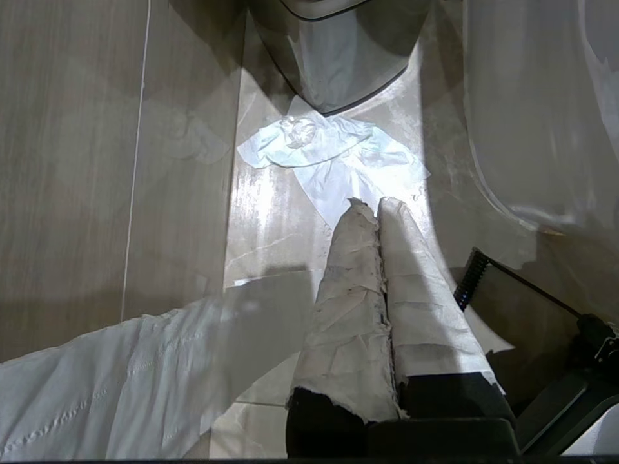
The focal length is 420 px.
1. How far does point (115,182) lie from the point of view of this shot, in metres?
0.334m
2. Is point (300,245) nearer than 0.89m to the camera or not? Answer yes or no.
yes
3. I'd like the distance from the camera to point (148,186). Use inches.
15.1in
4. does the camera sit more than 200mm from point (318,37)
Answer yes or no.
yes
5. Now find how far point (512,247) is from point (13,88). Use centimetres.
60.7cm
